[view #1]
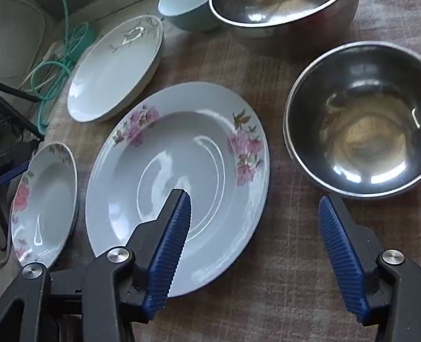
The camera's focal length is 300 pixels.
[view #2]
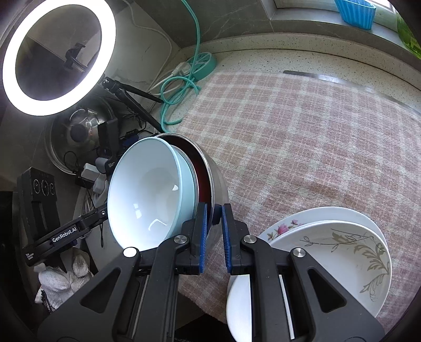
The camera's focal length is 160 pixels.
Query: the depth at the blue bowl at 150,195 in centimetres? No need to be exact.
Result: Around 16 cm
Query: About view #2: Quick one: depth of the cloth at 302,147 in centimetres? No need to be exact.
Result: Around 20 cm
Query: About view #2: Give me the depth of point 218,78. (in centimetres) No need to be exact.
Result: Around 33 cm
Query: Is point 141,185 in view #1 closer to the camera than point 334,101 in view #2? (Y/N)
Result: N
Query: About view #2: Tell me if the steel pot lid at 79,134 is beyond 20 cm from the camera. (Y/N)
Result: Y
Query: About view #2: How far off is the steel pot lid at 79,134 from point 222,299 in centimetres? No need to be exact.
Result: Around 60 cm
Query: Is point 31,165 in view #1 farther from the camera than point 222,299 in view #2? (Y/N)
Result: Y
